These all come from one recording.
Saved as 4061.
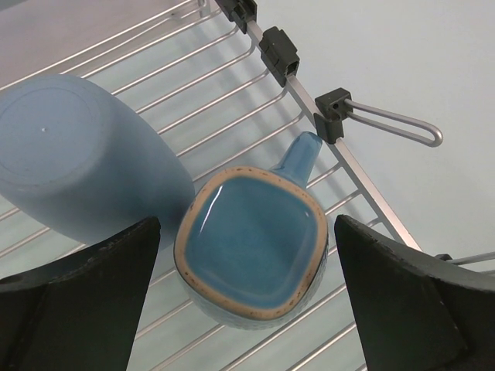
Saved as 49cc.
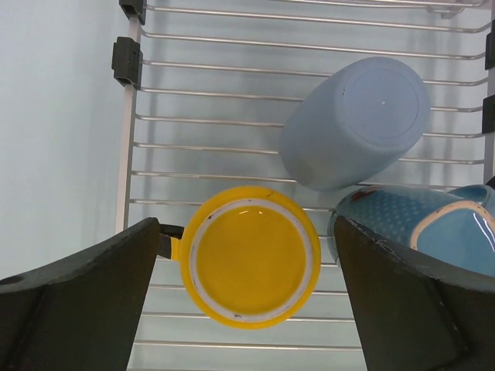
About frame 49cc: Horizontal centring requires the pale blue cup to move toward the left.
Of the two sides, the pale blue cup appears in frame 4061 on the left.
